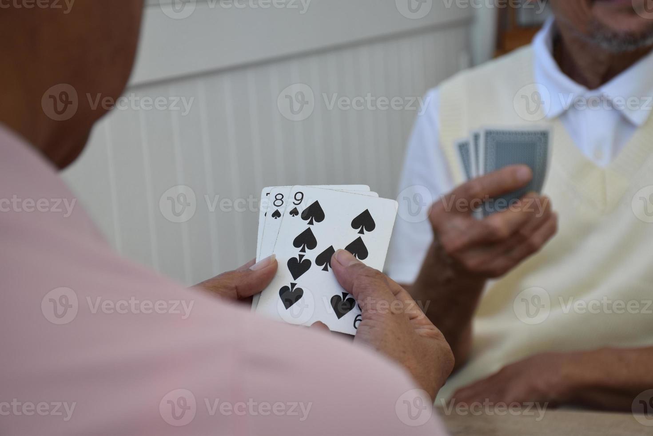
Input: Give me the depth of the playing card seen at [315, 252]. (in mm) Number only.
Output: 613
Input: Which is closer to where the photo was taken from, the spot at [6, 159] or the spot at [523, 133]?
Output: spot at [6, 159]
Input: I want to know how far the spot at [116, 282] is from the camera. (in mm) Number only.
Output: 392
Input: Depth reading at the spot at [20, 111]? (in mm) Number only.
Output: 409
Input: How far is the spot at [116, 282] to the playing card seen at [315, 252]? (in mm) Number only.
Output: 233
